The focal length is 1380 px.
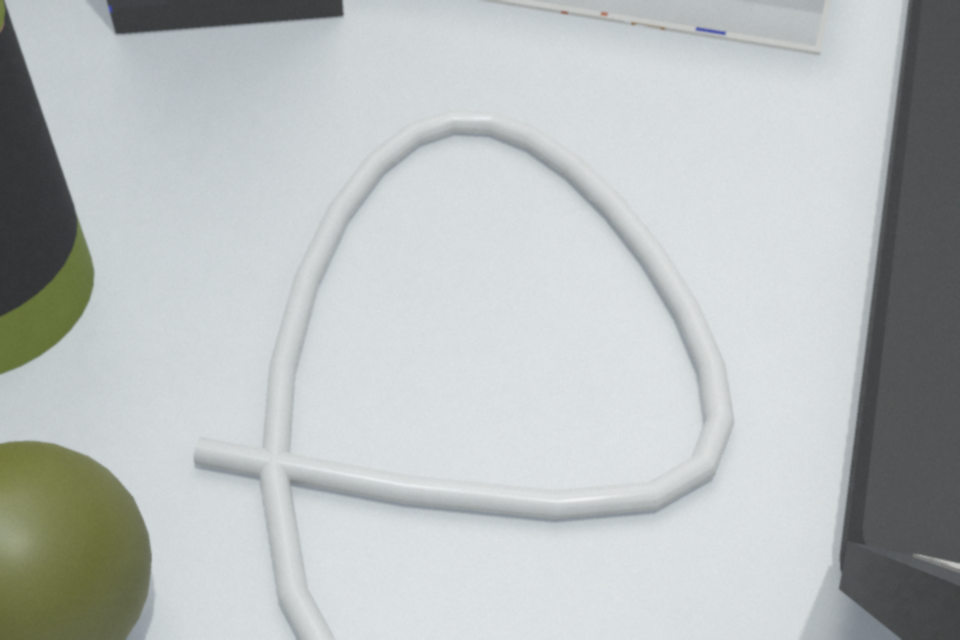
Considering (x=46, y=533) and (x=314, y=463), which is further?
(x=314, y=463)

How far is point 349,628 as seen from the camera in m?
0.232

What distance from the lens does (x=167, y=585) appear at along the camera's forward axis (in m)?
0.238

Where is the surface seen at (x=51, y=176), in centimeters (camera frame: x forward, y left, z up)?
(25.7, 8.0, 2.7)

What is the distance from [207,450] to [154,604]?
0.029 m

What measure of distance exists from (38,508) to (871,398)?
0.469 ft

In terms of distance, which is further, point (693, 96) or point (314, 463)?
point (693, 96)

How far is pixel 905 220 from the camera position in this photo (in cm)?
27.5

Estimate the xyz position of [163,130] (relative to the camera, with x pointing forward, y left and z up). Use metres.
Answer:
(0.313, 0.072, 0.043)

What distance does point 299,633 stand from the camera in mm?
227

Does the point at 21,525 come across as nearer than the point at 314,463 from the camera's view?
Yes

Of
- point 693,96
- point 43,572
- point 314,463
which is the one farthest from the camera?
point 693,96

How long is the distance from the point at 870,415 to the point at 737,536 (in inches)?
1.26

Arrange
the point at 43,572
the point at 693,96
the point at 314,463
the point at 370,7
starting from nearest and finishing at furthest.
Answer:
the point at 43,572 → the point at 314,463 → the point at 693,96 → the point at 370,7

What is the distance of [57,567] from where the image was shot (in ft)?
0.660

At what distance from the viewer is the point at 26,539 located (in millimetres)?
200

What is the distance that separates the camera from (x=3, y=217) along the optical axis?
245 mm

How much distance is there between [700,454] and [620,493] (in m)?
0.017

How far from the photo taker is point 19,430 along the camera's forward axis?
0.852 ft

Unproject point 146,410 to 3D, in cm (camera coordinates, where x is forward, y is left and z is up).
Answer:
(26.2, 6.3, -1.7)

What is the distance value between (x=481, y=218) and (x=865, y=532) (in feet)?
0.352

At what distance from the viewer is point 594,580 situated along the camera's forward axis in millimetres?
237

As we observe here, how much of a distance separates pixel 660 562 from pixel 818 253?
82 millimetres
